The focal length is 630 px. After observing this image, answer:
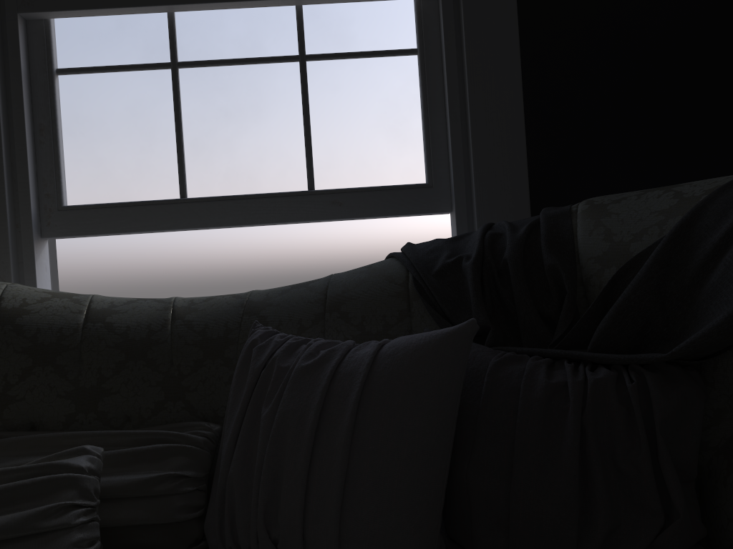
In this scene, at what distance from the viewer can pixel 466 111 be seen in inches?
82.1

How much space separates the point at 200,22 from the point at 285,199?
0.66 metres

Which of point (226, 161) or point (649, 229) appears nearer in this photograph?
point (649, 229)

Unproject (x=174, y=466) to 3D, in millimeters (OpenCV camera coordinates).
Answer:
(-392, 366, 1294)

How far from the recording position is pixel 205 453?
1.34m

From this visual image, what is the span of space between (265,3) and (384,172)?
67 centimetres

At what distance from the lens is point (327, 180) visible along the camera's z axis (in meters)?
2.14

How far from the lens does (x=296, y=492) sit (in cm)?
109

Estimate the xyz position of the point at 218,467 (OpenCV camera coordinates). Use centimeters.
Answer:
(-31, 38, 133)

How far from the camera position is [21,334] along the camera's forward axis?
4.88 feet

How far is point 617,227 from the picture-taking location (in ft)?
4.38

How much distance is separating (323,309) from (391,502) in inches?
22.9

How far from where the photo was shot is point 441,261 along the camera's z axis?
1.52m

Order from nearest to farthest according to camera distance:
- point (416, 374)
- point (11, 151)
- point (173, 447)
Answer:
point (416, 374) < point (173, 447) < point (11, 151)

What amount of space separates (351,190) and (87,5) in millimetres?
1030

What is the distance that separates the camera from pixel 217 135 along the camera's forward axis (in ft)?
6.99

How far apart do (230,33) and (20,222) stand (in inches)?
36.3

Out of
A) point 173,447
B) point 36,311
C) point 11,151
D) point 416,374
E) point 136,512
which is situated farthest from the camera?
point 11,151

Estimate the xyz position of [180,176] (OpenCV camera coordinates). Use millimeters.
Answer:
(-620, -368, 2117)

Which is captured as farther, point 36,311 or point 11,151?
point 11,151

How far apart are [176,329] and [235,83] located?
989mm

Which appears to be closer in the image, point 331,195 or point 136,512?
point 136,512

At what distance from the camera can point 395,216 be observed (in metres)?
2.13
